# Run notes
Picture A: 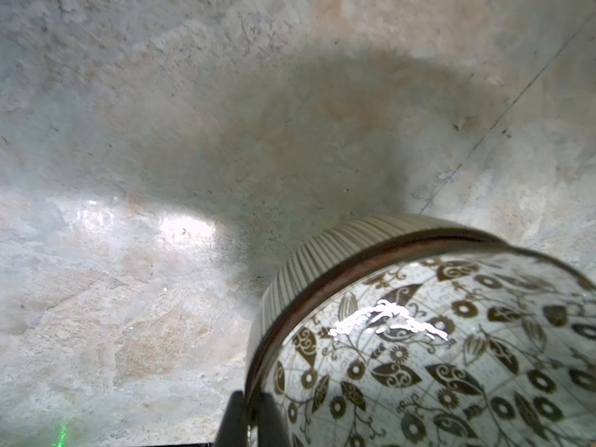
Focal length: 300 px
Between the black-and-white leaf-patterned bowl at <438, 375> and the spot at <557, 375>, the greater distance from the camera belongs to the black-and-white leaf-patterned bowl at <438, 375>.
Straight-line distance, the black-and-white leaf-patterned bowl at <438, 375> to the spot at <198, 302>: 4.6 in.
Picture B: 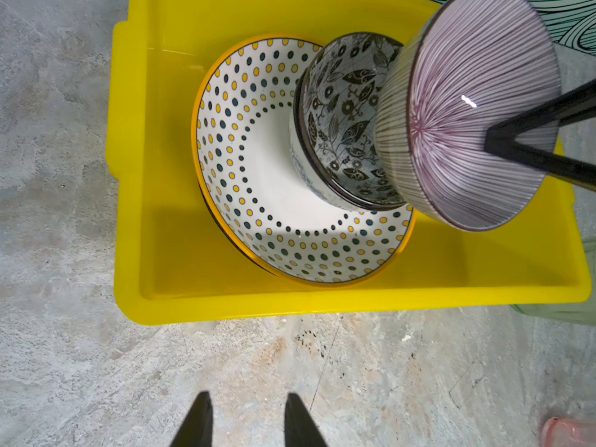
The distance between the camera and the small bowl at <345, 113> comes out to 10.6 in.
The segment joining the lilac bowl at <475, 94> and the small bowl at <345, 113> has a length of 3.6 in.
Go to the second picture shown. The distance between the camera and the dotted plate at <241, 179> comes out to 9.6 in.
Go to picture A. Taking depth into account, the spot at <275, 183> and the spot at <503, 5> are 4.3 in apart.
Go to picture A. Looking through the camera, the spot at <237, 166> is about 5.0 in away.
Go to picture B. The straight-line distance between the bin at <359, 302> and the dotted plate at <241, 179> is 4.9 in.
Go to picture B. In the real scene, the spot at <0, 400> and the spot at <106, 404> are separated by 2.7 in, point to point.
